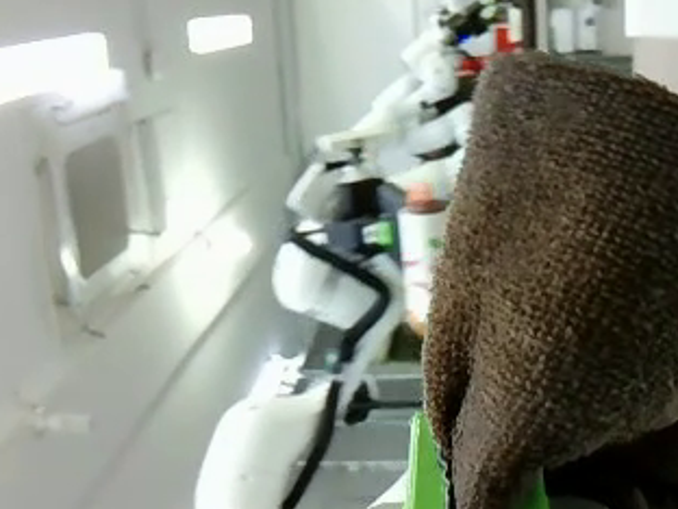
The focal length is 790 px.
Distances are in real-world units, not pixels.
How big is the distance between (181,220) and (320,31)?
247.2 centimetres

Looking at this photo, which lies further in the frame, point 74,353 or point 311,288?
point 74,353

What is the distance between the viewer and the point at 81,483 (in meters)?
2.704

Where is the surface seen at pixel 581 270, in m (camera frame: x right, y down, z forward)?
(0.034, 0.002, 0.109)

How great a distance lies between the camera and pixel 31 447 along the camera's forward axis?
2.419 meters

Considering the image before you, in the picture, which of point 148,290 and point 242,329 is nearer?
point 148,290

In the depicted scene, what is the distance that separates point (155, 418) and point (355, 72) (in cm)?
328.5

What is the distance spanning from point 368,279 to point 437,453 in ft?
2.612

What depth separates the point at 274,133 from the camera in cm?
535.6

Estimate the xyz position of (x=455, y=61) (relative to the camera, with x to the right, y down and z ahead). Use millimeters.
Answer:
(346, -582, 2339)

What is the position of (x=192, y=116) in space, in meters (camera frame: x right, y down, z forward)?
(-0.757, -0.693, 3.976)

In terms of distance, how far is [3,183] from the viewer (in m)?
2.376

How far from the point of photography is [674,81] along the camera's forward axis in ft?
2.452

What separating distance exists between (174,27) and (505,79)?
12.741 feet

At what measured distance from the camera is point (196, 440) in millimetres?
3668

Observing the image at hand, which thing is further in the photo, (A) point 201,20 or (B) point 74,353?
(A) point 201,20

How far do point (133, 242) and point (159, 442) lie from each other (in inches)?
33.69

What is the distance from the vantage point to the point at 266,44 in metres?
5.249

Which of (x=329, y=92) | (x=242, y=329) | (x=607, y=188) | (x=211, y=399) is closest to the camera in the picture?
(x=607, y=188)

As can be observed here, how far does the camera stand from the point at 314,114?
5871mm

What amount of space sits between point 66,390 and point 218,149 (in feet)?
6.433

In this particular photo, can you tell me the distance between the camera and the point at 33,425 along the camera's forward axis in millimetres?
2442

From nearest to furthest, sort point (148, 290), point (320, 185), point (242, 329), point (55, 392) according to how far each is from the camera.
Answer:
point (320, 185)
point (55, 392)
point (148, 290)
point (242, 329)
